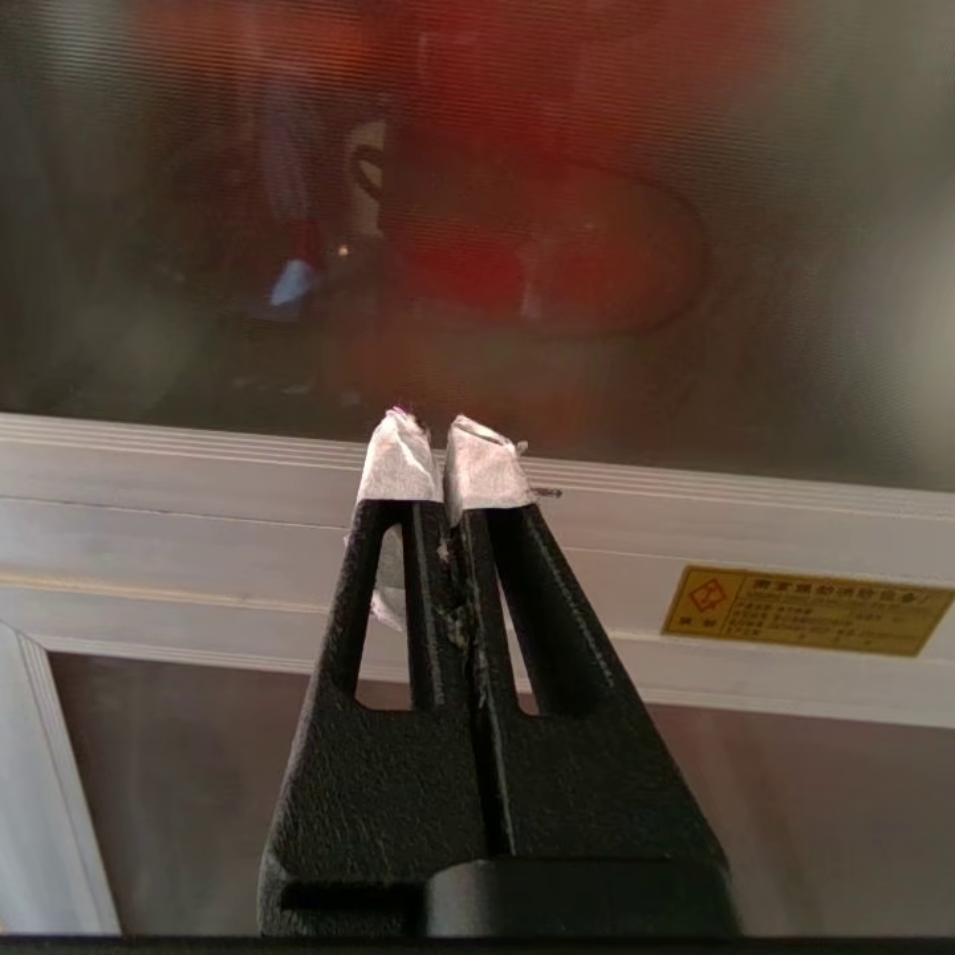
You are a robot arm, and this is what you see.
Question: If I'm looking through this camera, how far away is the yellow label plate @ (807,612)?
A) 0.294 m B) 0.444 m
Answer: A

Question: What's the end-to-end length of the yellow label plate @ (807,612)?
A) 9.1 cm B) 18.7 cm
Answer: A

